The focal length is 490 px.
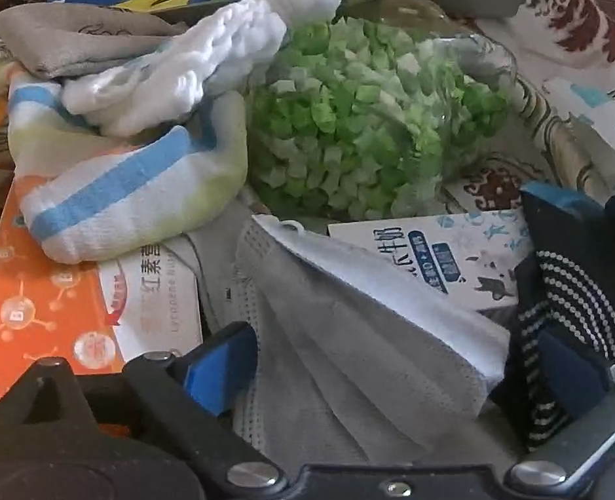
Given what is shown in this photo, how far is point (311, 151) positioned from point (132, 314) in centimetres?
11.0

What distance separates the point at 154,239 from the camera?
0.522ft

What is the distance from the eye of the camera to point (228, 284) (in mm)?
163

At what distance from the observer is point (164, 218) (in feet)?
0.520

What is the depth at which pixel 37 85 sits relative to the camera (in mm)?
170

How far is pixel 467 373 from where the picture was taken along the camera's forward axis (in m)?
0.119

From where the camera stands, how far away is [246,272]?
151 millimetres

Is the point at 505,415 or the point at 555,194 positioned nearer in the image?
the point at 505,415

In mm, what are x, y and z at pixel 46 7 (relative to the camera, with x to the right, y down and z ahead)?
(-142, -119, 205)

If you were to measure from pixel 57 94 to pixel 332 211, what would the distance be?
0.436 feet

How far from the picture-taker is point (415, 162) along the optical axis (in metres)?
0.197

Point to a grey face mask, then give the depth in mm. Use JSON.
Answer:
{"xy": [353, 341], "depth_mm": 132}

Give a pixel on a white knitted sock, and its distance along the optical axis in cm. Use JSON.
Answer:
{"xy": [209, 52], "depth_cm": 15.8}

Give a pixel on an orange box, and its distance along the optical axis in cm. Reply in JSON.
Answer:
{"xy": [58, 308], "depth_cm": 13.8}

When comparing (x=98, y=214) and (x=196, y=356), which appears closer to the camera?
(x=196, y=356)

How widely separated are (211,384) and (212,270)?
0.058 meters

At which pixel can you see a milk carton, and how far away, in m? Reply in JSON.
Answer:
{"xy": [431, 249], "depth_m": 0.191}

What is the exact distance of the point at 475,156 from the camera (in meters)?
0.253

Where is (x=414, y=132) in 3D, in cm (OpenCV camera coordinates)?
(4.5, -5.0, 20.0)

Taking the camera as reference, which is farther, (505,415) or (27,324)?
(505,415)

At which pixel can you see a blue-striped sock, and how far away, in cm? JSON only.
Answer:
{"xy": [130, 183], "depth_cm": 15.3}

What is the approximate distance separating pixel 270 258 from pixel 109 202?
5.6 cm
